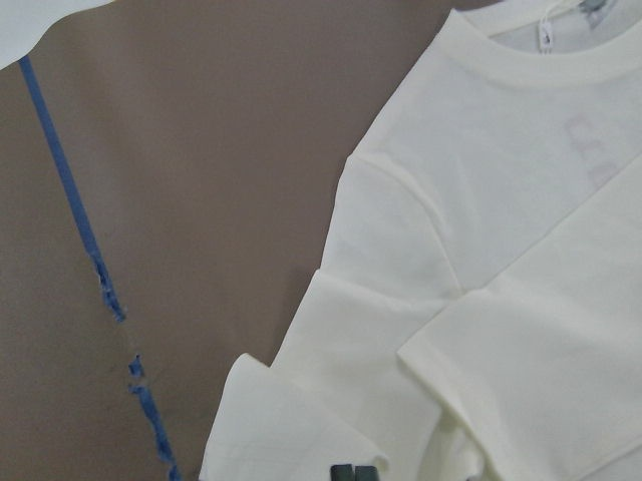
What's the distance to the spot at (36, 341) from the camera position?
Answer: 33.9 centimeters
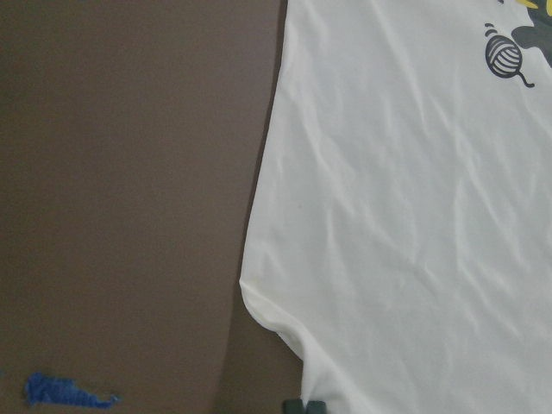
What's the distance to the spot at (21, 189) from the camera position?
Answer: 17.3 centimeters
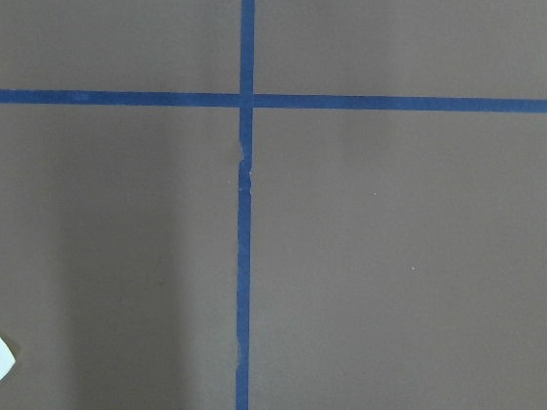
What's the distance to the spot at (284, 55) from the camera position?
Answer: 32.9 centimeters
